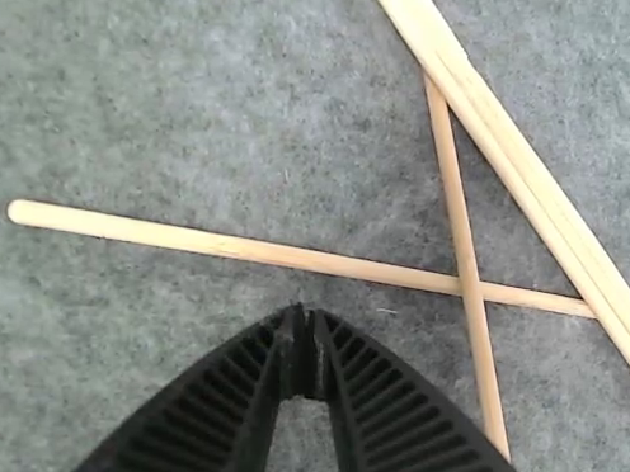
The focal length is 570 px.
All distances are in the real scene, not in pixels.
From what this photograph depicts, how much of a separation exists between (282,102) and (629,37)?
0.147 m

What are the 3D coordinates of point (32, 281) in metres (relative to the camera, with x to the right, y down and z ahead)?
(-0.065, 0.010, 0.137)

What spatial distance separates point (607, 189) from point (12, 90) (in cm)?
18.6

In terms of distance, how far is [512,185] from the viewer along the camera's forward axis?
18.0cm

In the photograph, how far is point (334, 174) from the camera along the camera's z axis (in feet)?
0.545

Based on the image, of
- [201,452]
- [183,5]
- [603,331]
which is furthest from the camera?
[603,331]

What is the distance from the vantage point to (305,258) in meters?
0.156

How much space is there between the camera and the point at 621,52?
8.41 inches

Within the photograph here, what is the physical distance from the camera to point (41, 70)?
14.6cm

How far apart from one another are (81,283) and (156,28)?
0.232 ft

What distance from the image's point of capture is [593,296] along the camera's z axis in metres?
0.183

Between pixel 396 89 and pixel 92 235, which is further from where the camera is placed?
pixel 396 89

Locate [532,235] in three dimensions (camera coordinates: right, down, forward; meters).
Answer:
(0.072, 0.000, 0.185)

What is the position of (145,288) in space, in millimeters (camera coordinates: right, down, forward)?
(-42, 13, 144)

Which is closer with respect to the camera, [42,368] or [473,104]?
[42,368]

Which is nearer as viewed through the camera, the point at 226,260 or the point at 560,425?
the point at 226,260

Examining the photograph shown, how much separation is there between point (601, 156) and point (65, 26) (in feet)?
0.576

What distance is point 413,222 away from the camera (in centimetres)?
17.1

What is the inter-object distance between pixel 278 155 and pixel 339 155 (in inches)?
0.73

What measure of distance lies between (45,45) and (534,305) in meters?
0.156

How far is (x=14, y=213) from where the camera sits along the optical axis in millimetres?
137

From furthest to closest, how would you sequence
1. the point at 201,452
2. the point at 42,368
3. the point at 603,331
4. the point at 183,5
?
the point at 603,331, the point at 183,5, the point at 42,368, the point at 201,452

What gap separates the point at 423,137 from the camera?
17.8 cm
